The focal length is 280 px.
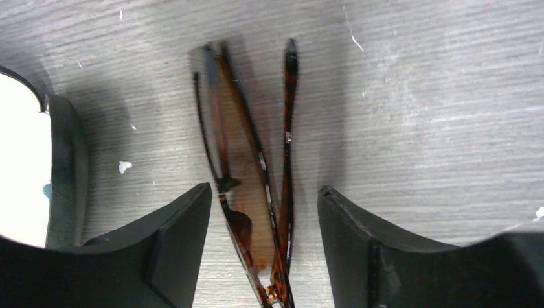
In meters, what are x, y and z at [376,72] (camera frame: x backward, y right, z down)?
(-0.125, 0.046, -0.036)

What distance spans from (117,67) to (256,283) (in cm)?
15.0

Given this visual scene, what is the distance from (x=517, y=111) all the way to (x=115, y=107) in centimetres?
19.4

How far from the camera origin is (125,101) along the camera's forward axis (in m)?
0.15

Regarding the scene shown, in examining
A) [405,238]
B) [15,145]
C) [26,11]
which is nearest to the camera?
[405,238]

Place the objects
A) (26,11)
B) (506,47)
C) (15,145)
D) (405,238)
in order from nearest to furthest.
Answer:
1. (405,238)
2. (506,47)
3. (26,11)
4. (15,145)

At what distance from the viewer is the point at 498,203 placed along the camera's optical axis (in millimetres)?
140

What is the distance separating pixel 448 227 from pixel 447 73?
0.266 ft

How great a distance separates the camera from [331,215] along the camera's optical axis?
0.12 metres

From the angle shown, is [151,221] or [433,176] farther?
[433,176]

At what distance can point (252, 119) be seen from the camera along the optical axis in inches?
5.55

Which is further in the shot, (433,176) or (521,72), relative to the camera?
(433,176)

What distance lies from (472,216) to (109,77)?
7.91 inches

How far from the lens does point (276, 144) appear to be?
14.4 centimetres

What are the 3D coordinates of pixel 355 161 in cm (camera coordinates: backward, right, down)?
(-14.2, 4.2, 0.4)

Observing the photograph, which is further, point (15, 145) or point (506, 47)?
point (15, 145)

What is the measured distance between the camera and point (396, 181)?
0.14 m

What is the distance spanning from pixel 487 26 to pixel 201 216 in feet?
0.47

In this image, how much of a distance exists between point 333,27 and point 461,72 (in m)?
0.06

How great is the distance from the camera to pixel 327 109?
13.4 centimetres

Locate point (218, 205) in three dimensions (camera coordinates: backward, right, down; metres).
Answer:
(-0.164, -0.031, 0.030)

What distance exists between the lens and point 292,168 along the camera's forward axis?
148 mm

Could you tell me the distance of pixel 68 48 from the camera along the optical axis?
140 millimetres
